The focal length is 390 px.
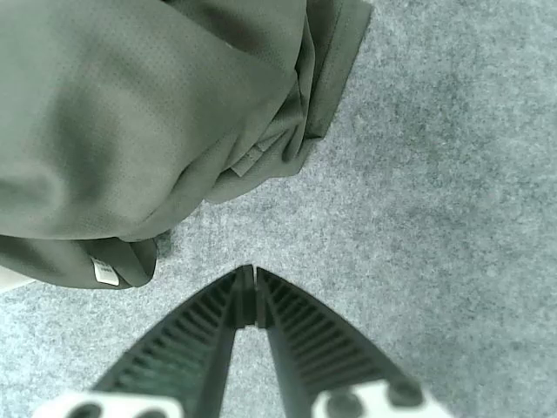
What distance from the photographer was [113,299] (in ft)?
0.86

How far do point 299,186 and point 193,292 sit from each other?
0.10 meters

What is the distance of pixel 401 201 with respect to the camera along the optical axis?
24.8 cm

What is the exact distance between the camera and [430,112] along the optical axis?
240 mm

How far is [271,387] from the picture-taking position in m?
0.26

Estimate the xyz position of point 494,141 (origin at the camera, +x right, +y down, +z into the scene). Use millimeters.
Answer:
(133, -42, 242)

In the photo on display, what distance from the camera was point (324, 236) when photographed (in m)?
0.25

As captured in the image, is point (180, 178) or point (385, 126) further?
point (385, 126)

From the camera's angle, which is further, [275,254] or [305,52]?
[275,254]

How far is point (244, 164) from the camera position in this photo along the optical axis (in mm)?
212

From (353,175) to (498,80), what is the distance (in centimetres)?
10.2

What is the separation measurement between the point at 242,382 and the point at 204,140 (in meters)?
0.18

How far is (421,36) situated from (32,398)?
348 millimetres

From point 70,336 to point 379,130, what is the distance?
24.4 centimetres

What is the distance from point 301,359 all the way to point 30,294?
0.803 feet

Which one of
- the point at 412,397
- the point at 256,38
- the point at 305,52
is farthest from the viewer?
the point at 305,52

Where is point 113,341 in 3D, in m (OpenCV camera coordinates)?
(-0.110, 0.089, 0.265)

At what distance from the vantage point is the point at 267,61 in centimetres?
15.0

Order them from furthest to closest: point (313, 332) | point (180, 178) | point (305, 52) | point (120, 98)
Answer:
point (305, 52)
point (180, 178)
point (120, 98)
point (313, 332)

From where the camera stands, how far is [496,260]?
0.826ft

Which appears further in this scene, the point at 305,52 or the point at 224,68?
the point at 305,52

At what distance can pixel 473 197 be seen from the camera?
9.71 inches

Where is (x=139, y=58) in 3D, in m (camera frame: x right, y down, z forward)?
(-0.040, -0.044, 0.114)
